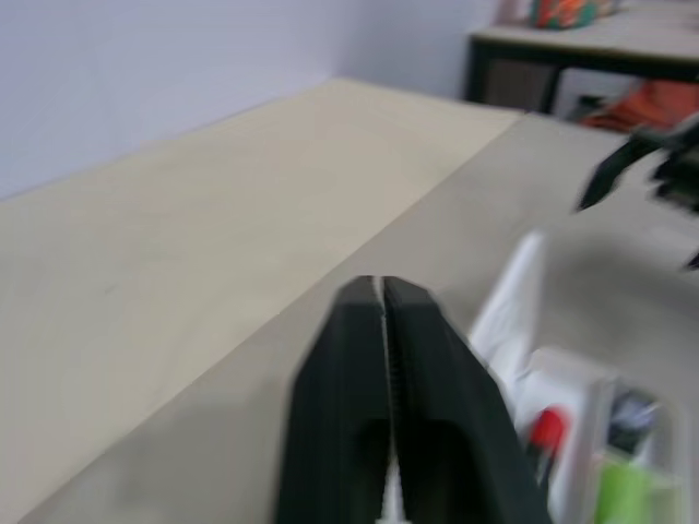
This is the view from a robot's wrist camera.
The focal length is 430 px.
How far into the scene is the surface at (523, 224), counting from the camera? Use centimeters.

Roughly 40.7 cm from the viewpoint.

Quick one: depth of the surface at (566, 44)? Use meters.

I'd say 0.966 m.

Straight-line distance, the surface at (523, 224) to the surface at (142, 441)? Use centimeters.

~35.5 cm

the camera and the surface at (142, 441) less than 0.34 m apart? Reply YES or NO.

YES

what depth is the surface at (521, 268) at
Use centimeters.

The surface at (521, 268) sits about 21.2 cm away.

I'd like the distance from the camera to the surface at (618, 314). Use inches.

It's 12.1 in away.

